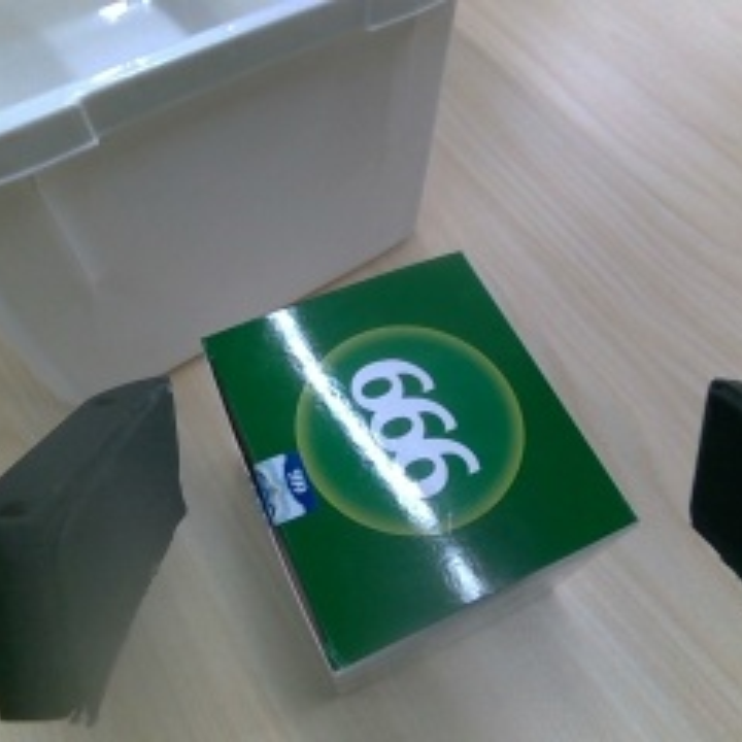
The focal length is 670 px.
the box at pixel x=437, y=490 - width	7.2cm
